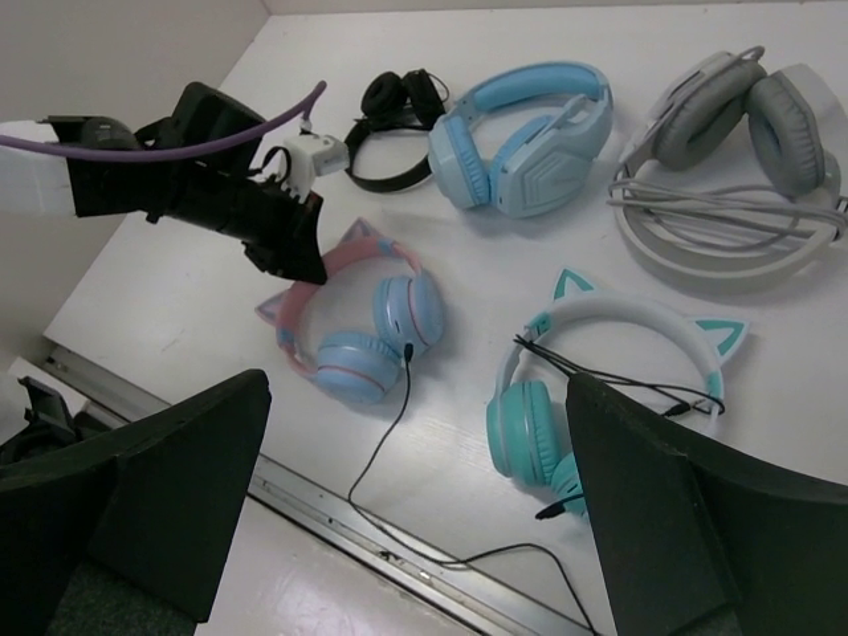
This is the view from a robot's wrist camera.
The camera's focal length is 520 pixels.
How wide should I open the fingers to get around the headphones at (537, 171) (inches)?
7.1 inches
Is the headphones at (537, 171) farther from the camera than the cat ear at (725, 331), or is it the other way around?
The headphones
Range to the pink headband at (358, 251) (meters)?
0.623 meters
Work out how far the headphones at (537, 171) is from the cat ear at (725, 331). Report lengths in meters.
0.223 meters
